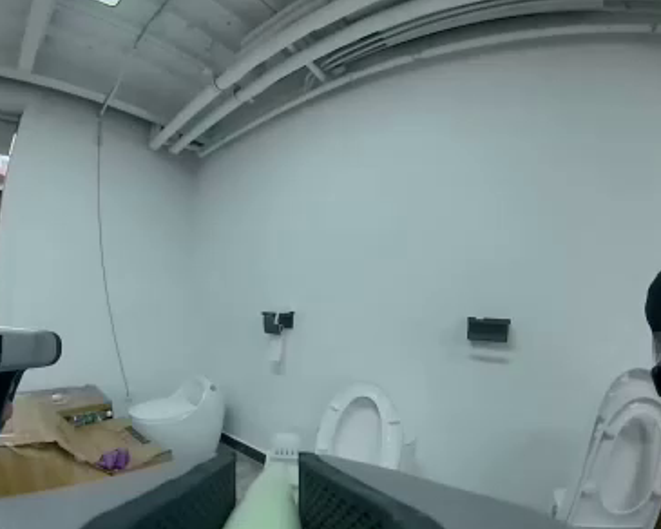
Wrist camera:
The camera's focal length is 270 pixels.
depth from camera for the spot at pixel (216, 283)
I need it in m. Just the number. 2.045
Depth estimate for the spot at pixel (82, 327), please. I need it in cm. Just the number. 140.5
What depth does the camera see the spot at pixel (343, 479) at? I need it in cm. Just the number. 7.4
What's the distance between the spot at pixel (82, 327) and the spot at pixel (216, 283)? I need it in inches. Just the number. 42.5
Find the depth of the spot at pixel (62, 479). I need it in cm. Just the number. 45.5
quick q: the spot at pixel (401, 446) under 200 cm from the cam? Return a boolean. true
